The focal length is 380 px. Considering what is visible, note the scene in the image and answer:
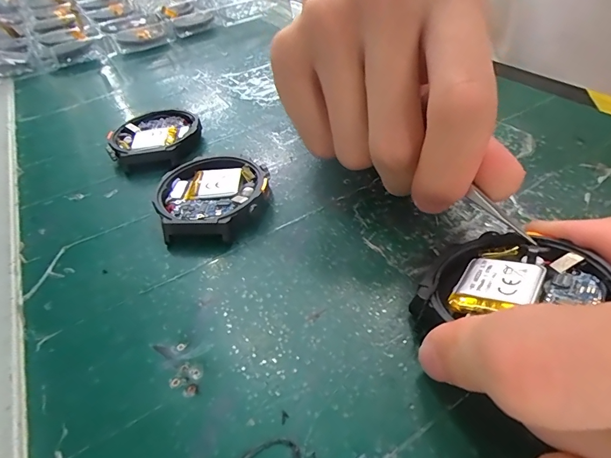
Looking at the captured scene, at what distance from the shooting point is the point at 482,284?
11.2cm

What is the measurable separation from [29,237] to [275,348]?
0.13m

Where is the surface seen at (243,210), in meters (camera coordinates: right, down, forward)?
(-0.025, -0.008, 0.153)

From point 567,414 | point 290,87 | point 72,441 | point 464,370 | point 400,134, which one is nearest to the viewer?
point 567,414

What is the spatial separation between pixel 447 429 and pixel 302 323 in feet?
0.16

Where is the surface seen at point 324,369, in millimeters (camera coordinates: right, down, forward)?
(5, 41, 111)

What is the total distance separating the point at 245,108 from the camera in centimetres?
24.3

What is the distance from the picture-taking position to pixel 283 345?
0.384 ft

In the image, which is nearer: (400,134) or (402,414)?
(402,414)

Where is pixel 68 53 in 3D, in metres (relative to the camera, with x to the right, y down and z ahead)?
(-0.209, -0.154, 0.332)

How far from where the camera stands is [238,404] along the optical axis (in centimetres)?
10.5

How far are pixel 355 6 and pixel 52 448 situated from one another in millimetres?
158

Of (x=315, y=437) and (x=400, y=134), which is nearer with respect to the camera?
(x=315, y=437)

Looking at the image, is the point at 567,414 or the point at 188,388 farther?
the point at 188,388

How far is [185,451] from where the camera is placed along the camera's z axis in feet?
0.32

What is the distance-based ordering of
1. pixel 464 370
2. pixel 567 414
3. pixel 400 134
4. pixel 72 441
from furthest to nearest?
pixel 400 134 → pixel 72 441 → pixel 464 370 → pixel 567 414

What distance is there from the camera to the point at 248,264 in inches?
5.67

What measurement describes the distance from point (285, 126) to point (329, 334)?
0.14m

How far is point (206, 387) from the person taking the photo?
10.9 cm

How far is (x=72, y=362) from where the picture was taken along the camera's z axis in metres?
0.12

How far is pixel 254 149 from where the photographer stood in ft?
0.67

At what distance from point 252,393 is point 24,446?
0.06 m

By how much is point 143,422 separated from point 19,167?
181mm
